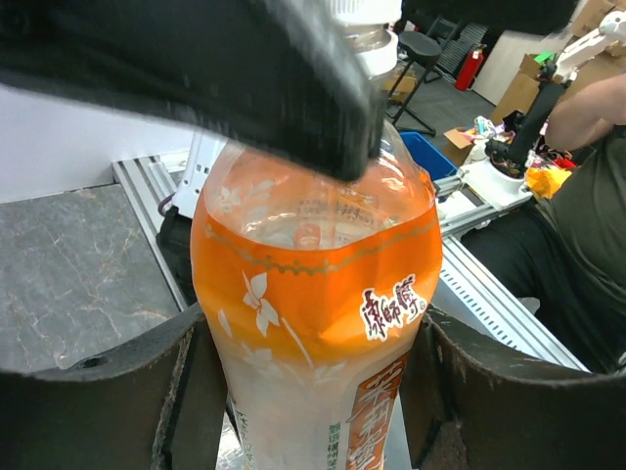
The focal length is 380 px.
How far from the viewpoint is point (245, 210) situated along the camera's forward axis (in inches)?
3.29

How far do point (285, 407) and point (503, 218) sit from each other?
0.988 metres

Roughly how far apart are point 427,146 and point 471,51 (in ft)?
7.843

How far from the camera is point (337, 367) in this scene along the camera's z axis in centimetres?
8.7

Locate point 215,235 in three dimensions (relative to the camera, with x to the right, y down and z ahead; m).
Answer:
(-0.023, 0.000, 0.085)

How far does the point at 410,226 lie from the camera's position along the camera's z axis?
86 millimetres

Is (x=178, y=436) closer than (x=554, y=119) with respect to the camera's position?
Yes

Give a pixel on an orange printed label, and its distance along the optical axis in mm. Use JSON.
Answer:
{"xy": [313, 265], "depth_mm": 78}

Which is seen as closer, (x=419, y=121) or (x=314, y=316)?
(x=314, y=316)

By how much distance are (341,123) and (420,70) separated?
10.988 ft

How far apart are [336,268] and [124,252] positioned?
615 mm

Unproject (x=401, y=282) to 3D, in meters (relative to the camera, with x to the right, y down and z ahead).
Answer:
(0.019, 0.011, 0.089)

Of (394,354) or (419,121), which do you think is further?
(419,121)

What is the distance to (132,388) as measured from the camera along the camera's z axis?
0.077m

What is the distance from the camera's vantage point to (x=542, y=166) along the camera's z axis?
216.3 cm

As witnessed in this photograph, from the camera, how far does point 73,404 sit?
0.058 meters

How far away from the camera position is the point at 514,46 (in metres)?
3.290

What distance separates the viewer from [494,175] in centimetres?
93.7
